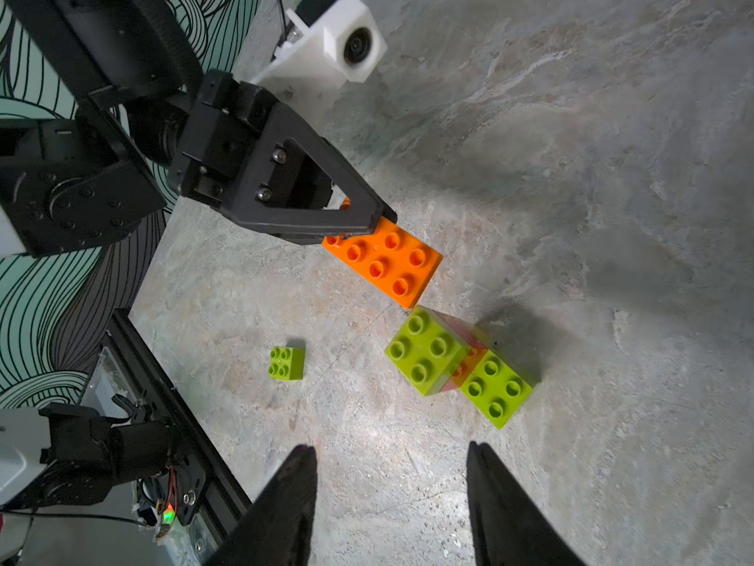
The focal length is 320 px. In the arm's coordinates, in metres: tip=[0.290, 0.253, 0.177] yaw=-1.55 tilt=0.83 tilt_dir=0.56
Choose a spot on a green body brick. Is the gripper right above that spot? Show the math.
Green body brick: pixel (496, 390)
Where the gripper would land: (480, 408)
Gap right in the picture: about 0.011 m
Gap up in the picture: about 0.011 m
Picture right, in the arm's axes = (cos(yaw), sin(yaw)) = (cos(-1.55), sin(-1.55)) = (0.021, -1.000)
Picture up, in the arm's axes = (-sin(yaw), cos(yaw)) = (1.000, 0.021)
Move = gap right * picture right + gap up * picture up = 0.011 * (0.021, -1.000) + 0.011 * (1.000, 0.021) = (0.011, -0.011) m
Goal = tip + move = (0.290, 0.253) + (0.011, -0.011) = (0.301, 0.242) m
Length of the move = sqrt(0.011^2 + (-0.011)^2) = 0.016 m
Lined up (within 0.02 m)? 0.016 < 0.02, so yes
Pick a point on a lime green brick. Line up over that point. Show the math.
Lime green brick: pixel (428, 350)
Where the gripper would land: (480, 408)
Gap right in the picture: about -0.012 m
Gap up in the picture: about 0.031 m
Picture right, in the arm's axes = (cos(yaw), sin(yaw)) = (cos(-1.55), sin(-1.55)) = (0.021, -1.000)
Picture up, in the arm's axes = (-sin(yaw), cos(yaw)) = (1.000, 0.021)
Move = gap right * picture right + gap up * picture up = -0.012 * (0.021, -1.000) + 0.031 * (1.000, 0.021) = (0.031, 0.013) m
Goal = tip + move = (0.290, 0.253) + (0.031, 0.013) = (0.321, 0.266) m
Length of the move = sqrt(0.031^2 + 0.013^2) = 0.034 m
Lined up before moving (within 0.02 m)? 0.034 >= 0.02, so no
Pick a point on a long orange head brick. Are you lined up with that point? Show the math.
Long orange head brick: pixel (390, 258)
Where the gripper would land: (480, 408)
Gap right in the picture: about -0.022 m
Gap up in the picture: about 0.073 m
Picture right, in the arm's axes = (cos(yaw), sin(yaw)) = (cos(-1.55), sin(-1.55)) = (0.021, -1.000)
Picture up, in the arm's axes = (-sin(yaw), cos(yaw)) = (1.000, 0.021)
Move = gap right * picture right + gap up * picture up = -0.022 * (0.021, -1.000) + 0.073 * (1.000, 0.021) = (0.073, 0.024) m
Goal = tip + move = (0.290, 0.253) + (0.073, 0.024) = (0.363, 0.277) m
Length of the move = sqrt(0.073^2 + 0.024^2) = 0.077 m
Lined up (within 0.02 m)? 0.077 >= 0.02, so no
